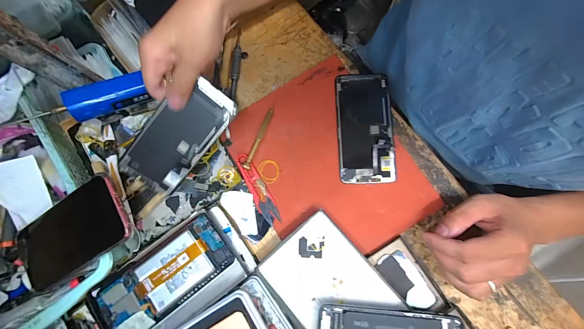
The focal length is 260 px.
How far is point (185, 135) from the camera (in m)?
0.32
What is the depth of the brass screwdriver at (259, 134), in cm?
35.6
